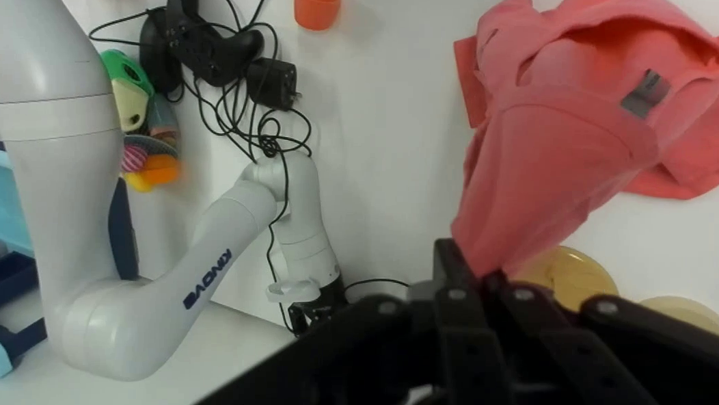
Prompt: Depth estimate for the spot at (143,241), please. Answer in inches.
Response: roughly 40.6 inches

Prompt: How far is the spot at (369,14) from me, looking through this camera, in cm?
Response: roughly 63.8 centimeters

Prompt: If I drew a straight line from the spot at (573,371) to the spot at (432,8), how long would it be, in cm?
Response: roughly 57.6 centimeters

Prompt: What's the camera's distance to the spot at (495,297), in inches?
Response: roughly 5.2 inches

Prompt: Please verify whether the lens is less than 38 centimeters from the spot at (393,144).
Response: nope

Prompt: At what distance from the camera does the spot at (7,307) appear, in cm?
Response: roughly 107.2 centimeters

